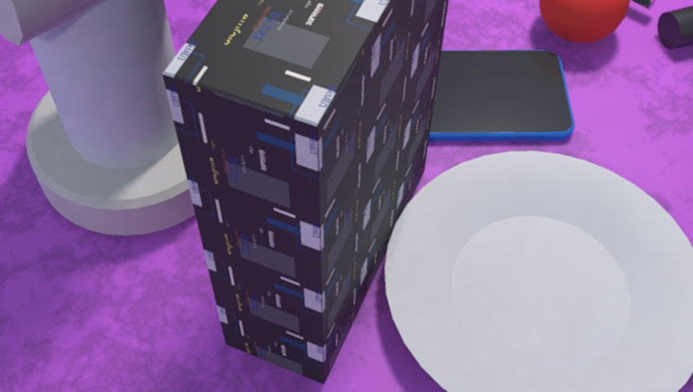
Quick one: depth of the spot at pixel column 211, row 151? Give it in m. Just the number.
0.33
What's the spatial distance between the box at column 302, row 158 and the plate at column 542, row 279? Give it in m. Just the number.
0.24
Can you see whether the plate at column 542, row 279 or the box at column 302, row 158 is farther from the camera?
plate
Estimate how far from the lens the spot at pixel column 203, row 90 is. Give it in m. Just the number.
0.30
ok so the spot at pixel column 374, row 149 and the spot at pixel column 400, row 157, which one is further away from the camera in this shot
spot at pixel column 400, row 157
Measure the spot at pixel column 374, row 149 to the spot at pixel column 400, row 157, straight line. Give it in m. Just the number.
0.07
